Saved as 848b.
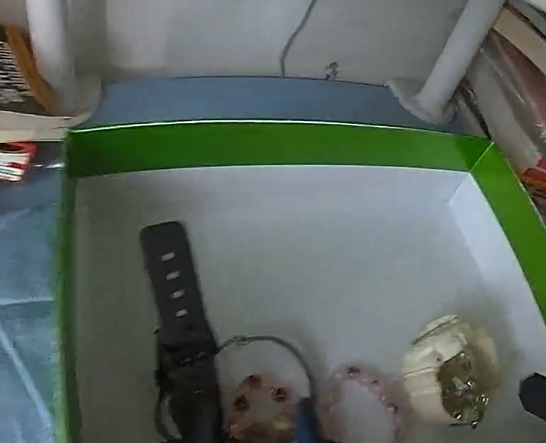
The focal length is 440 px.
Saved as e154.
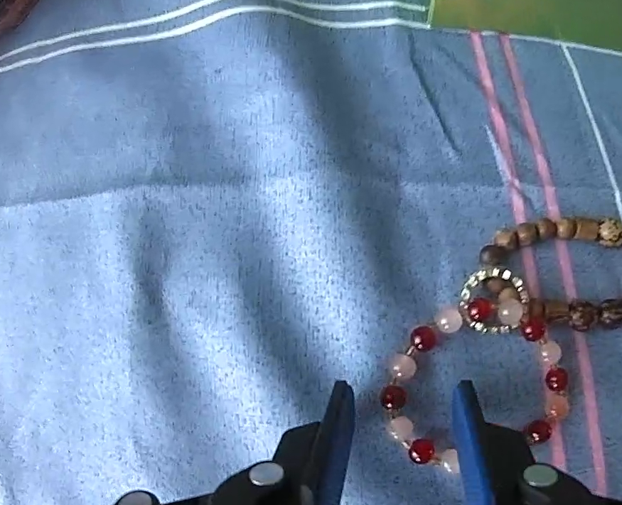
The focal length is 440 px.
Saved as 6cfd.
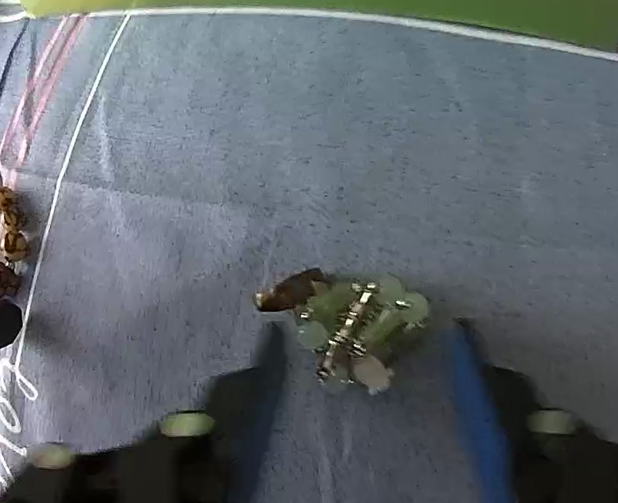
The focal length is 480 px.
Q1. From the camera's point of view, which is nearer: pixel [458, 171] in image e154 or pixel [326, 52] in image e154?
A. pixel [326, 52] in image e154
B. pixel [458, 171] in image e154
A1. B

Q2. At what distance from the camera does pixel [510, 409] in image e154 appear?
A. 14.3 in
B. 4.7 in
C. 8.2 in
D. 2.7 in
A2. B

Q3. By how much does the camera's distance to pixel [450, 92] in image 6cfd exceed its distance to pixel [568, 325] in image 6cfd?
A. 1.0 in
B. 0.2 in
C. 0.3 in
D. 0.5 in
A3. A

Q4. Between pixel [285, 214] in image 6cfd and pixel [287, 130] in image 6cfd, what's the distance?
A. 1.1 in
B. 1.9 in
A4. A

